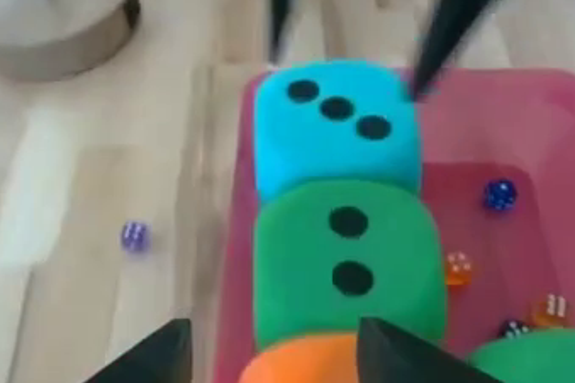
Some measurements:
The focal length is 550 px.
Operator: If the tiny purple die at pixel 134,229 swapped spots with whatever lies at the centre of the frame, would the tiny purple die at pixel 134,229 head right or left?
Robot: right
Operator: If I poke the right side of the teal die at pixel 334,111, as seen in the image, does it move closer to the tiny purple die at pixel 134,229?
Robot: yes
